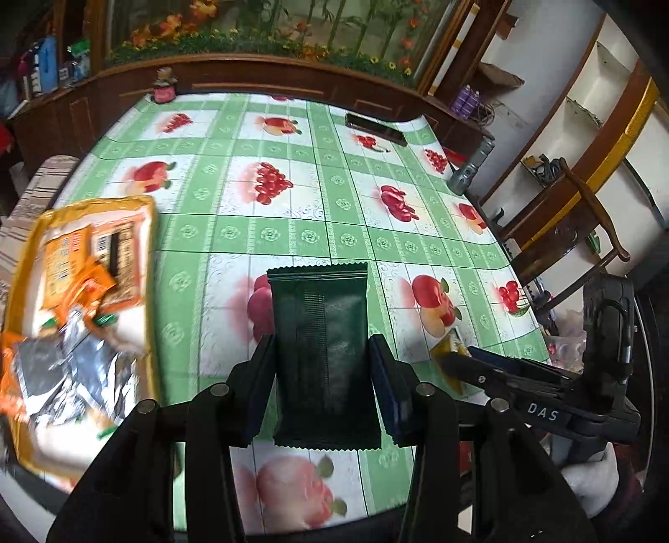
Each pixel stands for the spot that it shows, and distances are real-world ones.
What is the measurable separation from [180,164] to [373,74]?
1.284 m

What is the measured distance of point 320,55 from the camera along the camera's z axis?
3.107ft

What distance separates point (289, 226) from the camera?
0.319m

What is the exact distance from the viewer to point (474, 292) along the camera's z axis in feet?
1.164

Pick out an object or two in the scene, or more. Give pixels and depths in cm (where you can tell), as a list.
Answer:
- dark green snack packet (323, 335): 11.9 cm
- grey flashlight (470, 168): 45.6 cm
- green fruit-print cloth (292, 196): 34.9 cm
- small jar (162, 90): 39.9 cm
- orange open box (38, 317)
- wooden chair (585, 233)

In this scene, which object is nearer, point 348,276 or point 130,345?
point 348,276

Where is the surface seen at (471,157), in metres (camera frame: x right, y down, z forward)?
(0.320, -0.250, 0.443)

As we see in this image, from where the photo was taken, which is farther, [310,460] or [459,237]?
[459,237]

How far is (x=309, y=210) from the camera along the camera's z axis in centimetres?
34.3

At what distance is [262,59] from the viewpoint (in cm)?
87.1

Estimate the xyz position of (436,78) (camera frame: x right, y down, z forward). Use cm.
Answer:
(73.0, -124.3, 116.1)

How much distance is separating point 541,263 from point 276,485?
3.418 feet

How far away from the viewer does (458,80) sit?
1.082 meters

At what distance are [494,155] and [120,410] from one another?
2018 mm

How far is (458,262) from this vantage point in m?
0.380

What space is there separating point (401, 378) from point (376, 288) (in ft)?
0.739

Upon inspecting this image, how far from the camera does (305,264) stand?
298 mm

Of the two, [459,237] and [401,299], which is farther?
[459,237]
